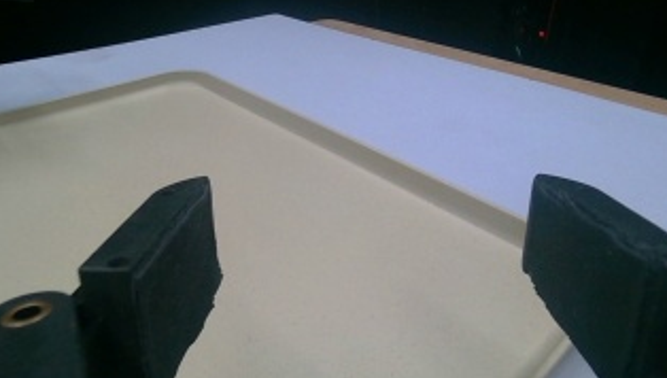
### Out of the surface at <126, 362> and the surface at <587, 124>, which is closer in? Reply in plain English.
the surface at <126, 362>

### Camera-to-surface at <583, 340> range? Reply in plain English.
Its depth is about 0.082 m.

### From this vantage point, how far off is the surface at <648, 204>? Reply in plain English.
It's roughly 0.255 m from the lens.

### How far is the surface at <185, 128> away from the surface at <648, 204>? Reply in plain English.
The distance is about 0.300 m.

